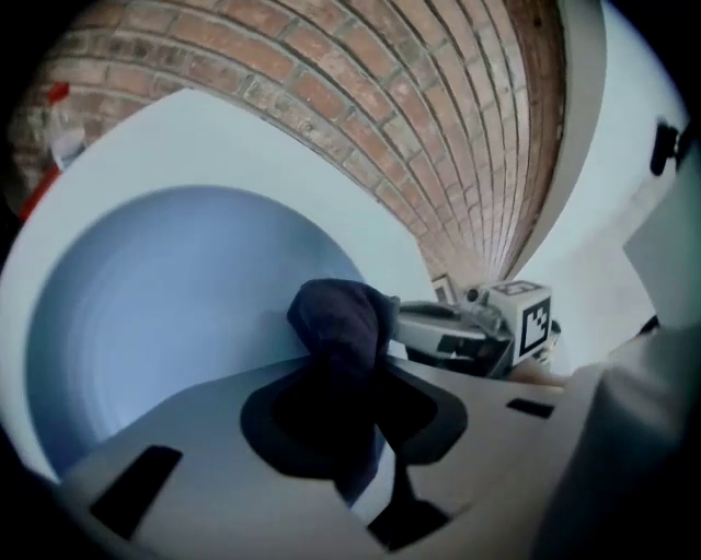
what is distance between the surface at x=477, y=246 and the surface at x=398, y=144 Around 35.7 in.
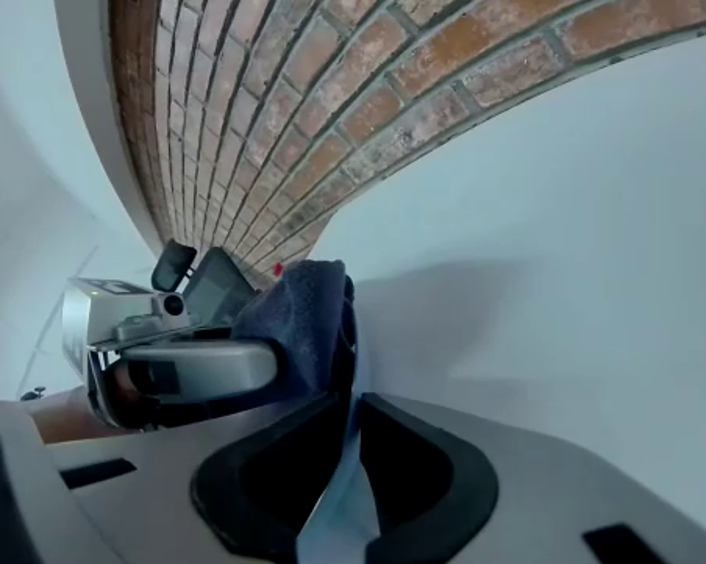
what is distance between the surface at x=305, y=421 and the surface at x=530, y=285 Around 5.3 in.
